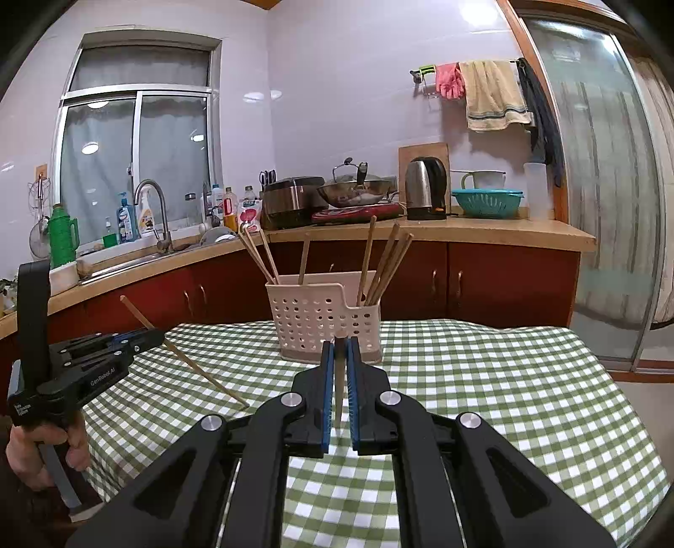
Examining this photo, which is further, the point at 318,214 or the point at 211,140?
the point at 211,140

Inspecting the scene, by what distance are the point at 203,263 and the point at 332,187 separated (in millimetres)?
589

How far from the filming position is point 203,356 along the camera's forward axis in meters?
0.48

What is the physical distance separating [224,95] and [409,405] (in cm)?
194.8

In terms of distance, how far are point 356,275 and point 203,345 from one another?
394mm

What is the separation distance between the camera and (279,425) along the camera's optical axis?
0.07 meters

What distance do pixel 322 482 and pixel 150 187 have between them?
1561 millimetres

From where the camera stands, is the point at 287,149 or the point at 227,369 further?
the point at 287,149

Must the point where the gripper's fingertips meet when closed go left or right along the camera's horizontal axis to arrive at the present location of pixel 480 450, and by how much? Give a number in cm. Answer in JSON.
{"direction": "right", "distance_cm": 3.6}

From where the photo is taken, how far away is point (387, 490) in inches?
7.54

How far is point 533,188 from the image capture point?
0.68 meters

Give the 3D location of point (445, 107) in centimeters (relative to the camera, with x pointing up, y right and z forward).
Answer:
(84.5, 50.9, 95.2)

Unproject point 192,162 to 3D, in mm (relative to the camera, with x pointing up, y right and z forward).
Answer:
(810, -982, 1392)

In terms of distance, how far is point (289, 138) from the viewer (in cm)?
157.5

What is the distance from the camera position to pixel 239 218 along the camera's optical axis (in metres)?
1.28

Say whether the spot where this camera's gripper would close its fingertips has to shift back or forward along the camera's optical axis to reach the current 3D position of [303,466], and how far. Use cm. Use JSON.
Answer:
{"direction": "forward", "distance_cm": 10.3}

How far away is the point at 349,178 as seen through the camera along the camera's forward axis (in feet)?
3.14

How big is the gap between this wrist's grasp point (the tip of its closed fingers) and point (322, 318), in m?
0.28

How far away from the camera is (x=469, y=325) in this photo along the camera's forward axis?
1.721 ft

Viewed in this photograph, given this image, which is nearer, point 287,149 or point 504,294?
point 504,294

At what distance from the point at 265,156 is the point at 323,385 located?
1887 millimetres

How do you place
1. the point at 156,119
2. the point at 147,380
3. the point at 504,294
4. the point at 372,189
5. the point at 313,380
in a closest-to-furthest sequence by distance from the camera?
1. the point at 313,380
2. the point at 147,380
3. the point at 504,294
4. the point at 372,189
5. the point at 156,119

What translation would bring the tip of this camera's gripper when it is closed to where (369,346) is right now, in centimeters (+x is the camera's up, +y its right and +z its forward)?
(-6.7, 4.9, 28.8)

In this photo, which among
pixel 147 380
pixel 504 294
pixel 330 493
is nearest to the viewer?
pixel 330 493

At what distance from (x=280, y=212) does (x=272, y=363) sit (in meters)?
0.85

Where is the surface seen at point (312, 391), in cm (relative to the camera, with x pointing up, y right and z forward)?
(-3.7, -0.9, 8.5)

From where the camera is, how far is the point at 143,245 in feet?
3.50
